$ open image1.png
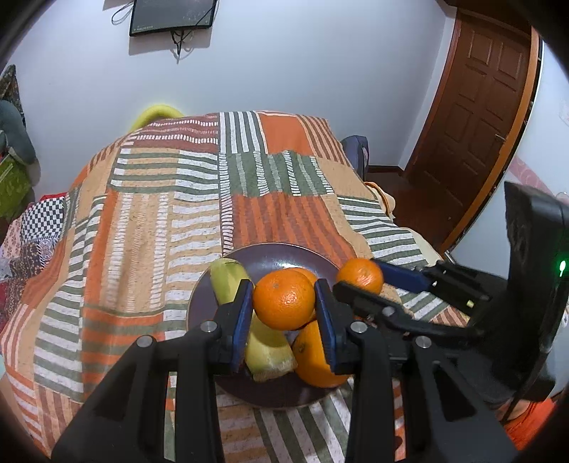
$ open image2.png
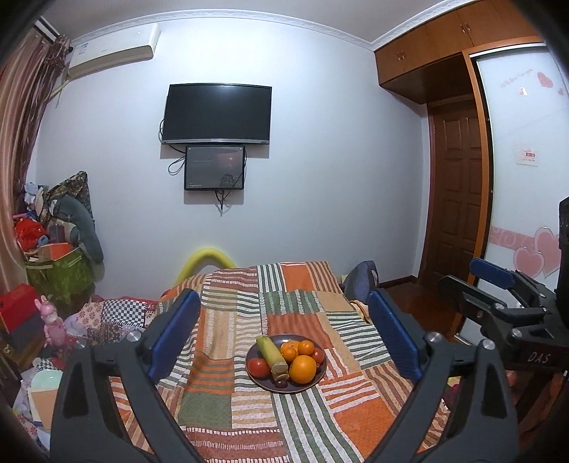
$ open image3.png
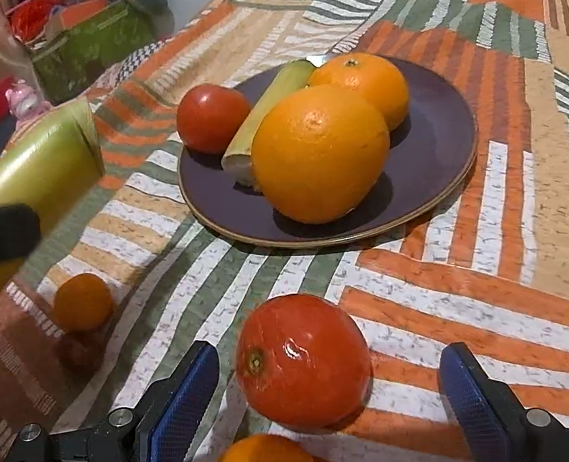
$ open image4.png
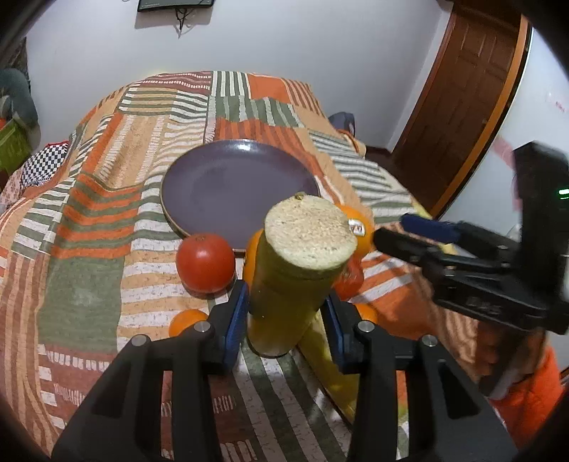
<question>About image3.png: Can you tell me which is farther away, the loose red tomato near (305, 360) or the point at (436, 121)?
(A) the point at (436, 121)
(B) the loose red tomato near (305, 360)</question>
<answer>A</answer>
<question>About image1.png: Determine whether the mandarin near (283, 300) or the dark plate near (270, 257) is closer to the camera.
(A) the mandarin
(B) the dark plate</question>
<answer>A</answer>
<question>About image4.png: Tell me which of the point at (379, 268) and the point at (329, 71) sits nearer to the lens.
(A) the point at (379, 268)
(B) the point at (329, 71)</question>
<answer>A</answer>
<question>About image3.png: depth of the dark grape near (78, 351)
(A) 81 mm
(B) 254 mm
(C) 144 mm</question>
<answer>C</answer>
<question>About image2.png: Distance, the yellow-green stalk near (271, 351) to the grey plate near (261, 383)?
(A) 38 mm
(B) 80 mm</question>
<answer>B</answer>
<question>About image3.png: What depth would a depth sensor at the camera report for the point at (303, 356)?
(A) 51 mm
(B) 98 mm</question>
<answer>B</answer>
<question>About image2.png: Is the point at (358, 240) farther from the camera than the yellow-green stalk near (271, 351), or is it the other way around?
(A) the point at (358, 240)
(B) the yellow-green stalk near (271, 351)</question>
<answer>A</answer>
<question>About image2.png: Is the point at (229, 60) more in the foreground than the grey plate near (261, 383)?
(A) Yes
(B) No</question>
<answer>B</answer>
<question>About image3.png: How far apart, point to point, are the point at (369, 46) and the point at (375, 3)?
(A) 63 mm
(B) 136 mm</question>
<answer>B</answer>
